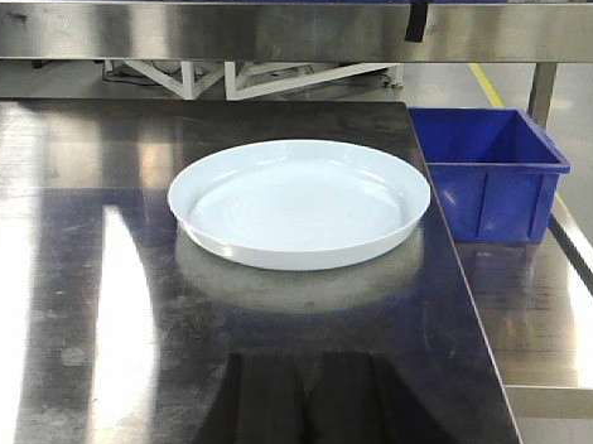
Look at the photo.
From the camera's point of view, is the point at [294, 139] or the point at [72, 442] farther away? Reply in plain English.

The point at [294, 139], it's more distant.

What's the straight distance from the point at [411, 302] over to the point at [34, 339] in millimeters? Reply in plain English.

roughly 208 mm

does the camera sit more than 230 mm from the point at [23, 244]

Yes

what is distance of the point at [63, 220] to the camera
(Unit: millimeters) Reply in plain English.

447 mm from the camera.

